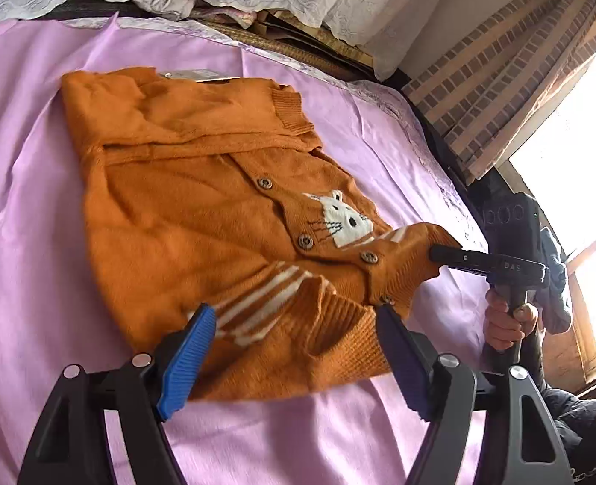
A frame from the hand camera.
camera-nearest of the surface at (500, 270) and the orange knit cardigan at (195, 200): the orange knit cardigan at (195, 200)
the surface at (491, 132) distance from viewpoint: 0.567 metres
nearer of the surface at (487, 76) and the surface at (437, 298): the surface at (437, 298)
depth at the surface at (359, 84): 0.715 metres
